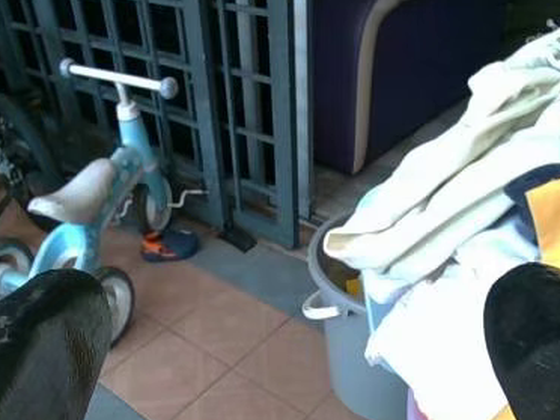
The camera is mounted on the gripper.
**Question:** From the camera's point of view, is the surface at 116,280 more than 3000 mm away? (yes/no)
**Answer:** No.

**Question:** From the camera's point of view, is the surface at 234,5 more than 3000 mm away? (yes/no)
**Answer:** No.

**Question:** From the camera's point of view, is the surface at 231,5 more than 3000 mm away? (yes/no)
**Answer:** No.

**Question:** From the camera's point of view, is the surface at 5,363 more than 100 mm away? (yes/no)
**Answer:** No.

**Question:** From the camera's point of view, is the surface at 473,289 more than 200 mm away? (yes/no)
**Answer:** Yes.

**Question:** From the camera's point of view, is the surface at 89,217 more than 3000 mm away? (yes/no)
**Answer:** No.

